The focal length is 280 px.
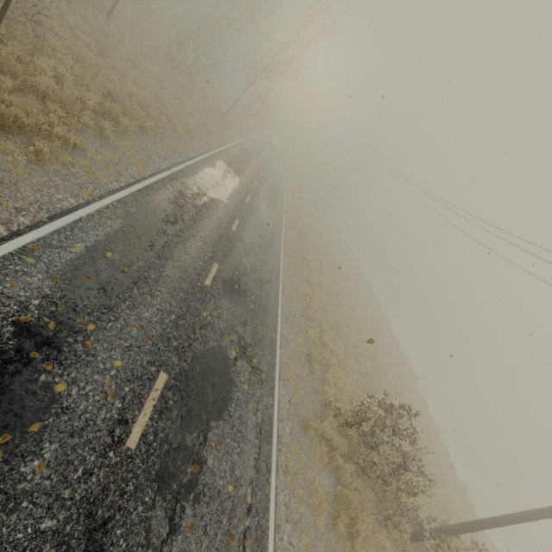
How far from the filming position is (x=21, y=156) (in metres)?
6.47

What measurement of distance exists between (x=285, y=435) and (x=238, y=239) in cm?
835

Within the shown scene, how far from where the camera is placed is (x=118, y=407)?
473 centimetres

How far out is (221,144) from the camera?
72.5 feet

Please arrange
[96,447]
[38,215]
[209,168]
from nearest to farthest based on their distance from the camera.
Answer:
[96,447]
[38,215]
[209,168]

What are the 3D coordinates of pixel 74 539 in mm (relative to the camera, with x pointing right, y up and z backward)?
(-2520, -3297, -3453)

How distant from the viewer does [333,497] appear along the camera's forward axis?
320 inches

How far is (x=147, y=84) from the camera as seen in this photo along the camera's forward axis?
15758 mm

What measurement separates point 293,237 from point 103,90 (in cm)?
1496

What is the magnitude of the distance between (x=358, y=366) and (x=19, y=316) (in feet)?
51.8

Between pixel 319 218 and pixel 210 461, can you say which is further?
pixel 319 218

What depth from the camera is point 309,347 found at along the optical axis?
12.6m

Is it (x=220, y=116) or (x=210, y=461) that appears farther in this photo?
(x=220, y=116)

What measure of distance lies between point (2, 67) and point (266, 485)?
12991 mm

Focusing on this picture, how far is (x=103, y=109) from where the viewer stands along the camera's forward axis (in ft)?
33.2

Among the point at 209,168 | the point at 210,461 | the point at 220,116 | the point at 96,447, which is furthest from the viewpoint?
the point at 220,116

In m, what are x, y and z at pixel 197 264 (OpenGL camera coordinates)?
(-2.60, 0.38, -9.11)

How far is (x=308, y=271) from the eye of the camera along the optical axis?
19.2 m

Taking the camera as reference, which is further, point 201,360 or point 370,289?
point 370,289

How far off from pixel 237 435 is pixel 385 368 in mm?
16588

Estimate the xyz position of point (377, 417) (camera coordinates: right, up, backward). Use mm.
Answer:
(3620, -5068, -9859)

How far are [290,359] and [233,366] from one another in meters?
3.61
